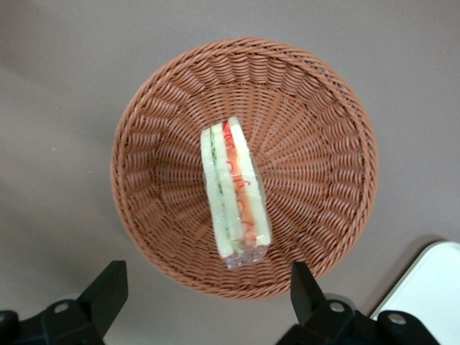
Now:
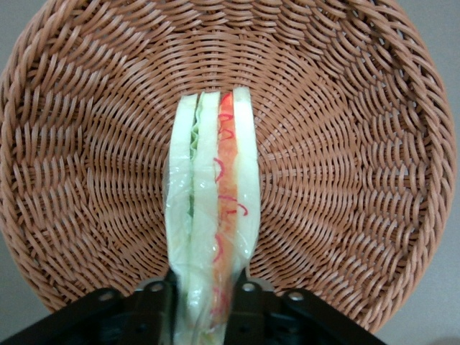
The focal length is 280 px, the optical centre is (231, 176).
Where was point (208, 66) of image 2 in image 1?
[215, 110]
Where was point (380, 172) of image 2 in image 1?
[337, 143]
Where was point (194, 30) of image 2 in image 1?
[201, 92]
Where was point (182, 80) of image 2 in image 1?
[202, 123]
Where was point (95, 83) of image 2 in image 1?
[153, 140]
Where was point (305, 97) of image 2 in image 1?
[278, 111]
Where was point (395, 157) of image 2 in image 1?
[341, 133]
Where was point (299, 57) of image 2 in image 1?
[268, 88]
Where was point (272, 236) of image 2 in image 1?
[284, 201]
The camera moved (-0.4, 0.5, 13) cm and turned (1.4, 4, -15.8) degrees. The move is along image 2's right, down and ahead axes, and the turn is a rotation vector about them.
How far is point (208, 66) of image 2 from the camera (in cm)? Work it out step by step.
In image 1: (215, 110)
Lens distortion: small
Without the rotation = (215, 110) rotated by (-1.4, -4, 15.8) degrees = (213, 112)
Disparity in y = 112 - 66 = 46 px
Pixels from centre = 112 - 176 = -64 px
Depth = (focal length * move down - pixels from centre * move ahead) / disparity = (280 * 0.5 - (-64) * 13) / 46 = (140 - (-832)) / 46 = 972 / 46 = 21.1 cm
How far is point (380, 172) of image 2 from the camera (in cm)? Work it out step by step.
In image 1: (337, 143)
Lens distortion: small
Without the rotation = (337, 143) rotated by (-1.4, -4, 15.8) degrees = (319, 177)
Disparity in x = 319 - 380 = -61 px
Pixels from centre = 319 - 231 = 88 px
Depth = (focal length * move right - pixels from centre * move ahead) / disparity = (280 * (-0.4) - 88 * 13) / (-61) = (-112 - 1144) / (-61) = -1256 / (-61) = 20.6 cm
